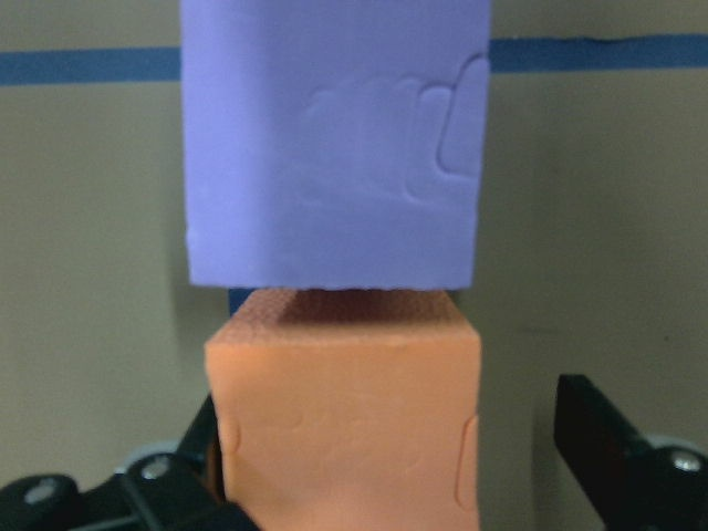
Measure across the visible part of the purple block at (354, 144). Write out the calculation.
True span ≈ 5.7 cm
Endpoints: (185, 144), (481, 144)
Span in the image = 481 − 185 = 296 px
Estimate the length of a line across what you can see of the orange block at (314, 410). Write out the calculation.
True span ≈ 5.6 cm
Endpoints: (217, 410), (476, 410)
Span in the image = 476 − 217 = 259 px
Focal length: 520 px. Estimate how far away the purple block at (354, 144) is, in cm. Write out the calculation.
Distance from the camera = focal length × true span / span in the image = 520 × 5.7 / 296 = 10.0 cm
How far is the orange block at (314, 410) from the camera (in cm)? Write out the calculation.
Distance from the camera = focal length × true span / span in the image = 520 × 5.6 / 259 = 11.2 cm
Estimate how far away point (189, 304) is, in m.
0.17
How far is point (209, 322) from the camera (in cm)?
16.8
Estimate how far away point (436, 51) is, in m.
0.10
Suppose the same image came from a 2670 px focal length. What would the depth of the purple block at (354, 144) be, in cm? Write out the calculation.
Distance from the camera = focal length × true span / span in the image = 2670 × 5.7 / 296 = 51.4 cm
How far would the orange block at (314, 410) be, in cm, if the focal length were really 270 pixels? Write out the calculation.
Distance from the camera = focal length × true span / span in the image = 270 × 5.6 / 259 = 5.8 cm
